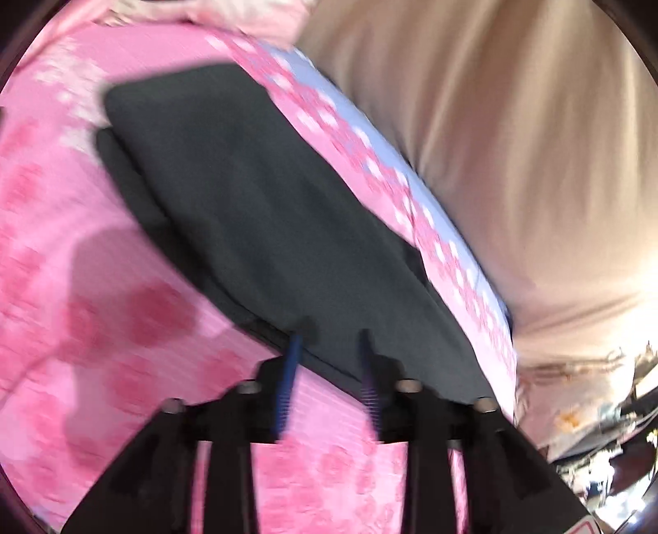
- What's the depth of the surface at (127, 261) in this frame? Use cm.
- ~11.0 cm
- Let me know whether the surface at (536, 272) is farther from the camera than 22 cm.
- yep
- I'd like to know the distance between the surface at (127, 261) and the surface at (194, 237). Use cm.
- ~4.5 cm
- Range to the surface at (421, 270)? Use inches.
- ~12.2 in
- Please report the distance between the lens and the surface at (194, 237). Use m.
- ~0.137 m
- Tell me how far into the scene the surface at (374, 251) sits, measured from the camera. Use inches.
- ~9.9 in
